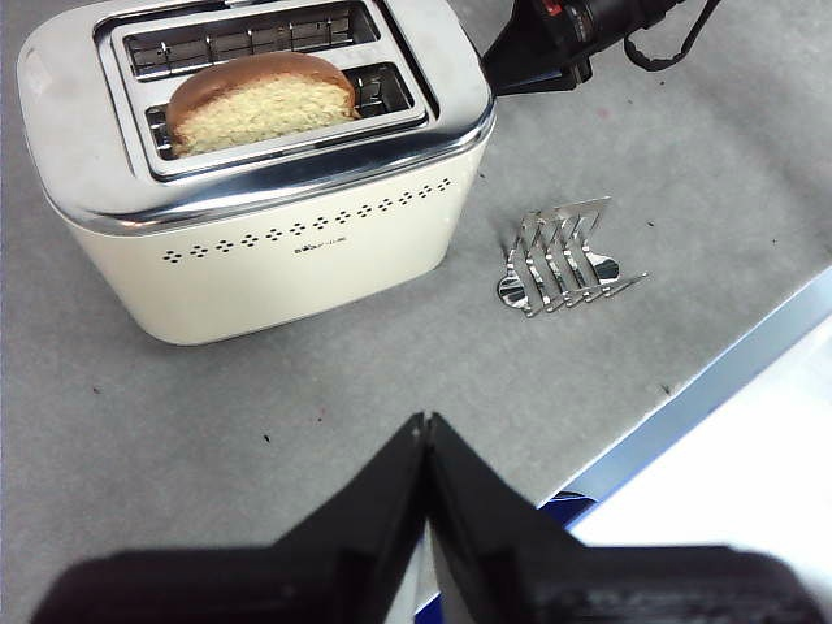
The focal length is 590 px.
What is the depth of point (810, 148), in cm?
62.6
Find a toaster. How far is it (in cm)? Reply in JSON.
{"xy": [232, 241], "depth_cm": 31.4}
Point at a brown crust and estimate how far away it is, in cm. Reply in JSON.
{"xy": [215, 81], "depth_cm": 30.4}
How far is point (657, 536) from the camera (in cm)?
44.0
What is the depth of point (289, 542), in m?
0.08
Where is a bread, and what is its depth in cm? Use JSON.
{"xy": [255, 98], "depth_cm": 31.2}
